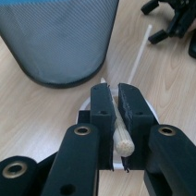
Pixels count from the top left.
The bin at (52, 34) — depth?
I'd say 25.8 cm.
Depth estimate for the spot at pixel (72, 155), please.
6.3 cm, roughly.
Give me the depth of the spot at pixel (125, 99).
Maybe 10.0 cm.
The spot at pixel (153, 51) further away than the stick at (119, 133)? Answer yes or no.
Yes
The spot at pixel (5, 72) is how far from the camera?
The camera is 40.8 cm from the spot at pixel (5, 72).
